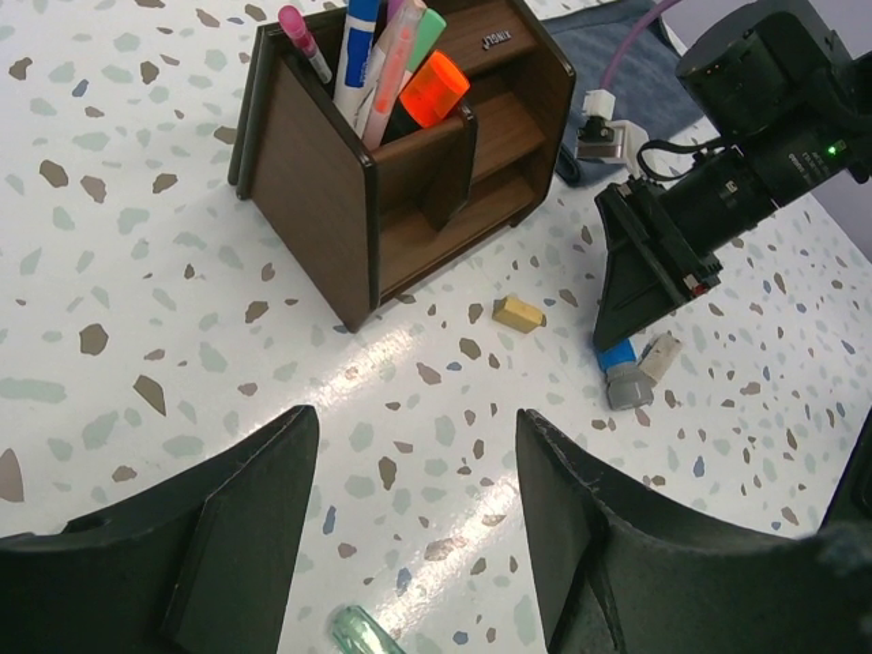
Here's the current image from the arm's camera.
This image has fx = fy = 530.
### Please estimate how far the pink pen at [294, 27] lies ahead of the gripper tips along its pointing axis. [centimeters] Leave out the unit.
16.8

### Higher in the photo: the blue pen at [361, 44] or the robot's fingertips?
the blue pen at [361, 44]

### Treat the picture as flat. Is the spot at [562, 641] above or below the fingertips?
below

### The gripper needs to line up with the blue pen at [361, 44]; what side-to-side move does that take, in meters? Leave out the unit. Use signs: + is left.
+0.032

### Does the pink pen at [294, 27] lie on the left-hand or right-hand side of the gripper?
left

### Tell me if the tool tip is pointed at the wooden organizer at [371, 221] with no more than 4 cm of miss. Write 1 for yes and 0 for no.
0

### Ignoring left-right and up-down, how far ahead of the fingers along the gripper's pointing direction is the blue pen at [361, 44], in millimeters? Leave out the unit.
204

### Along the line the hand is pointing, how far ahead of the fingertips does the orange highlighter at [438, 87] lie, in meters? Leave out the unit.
0.203

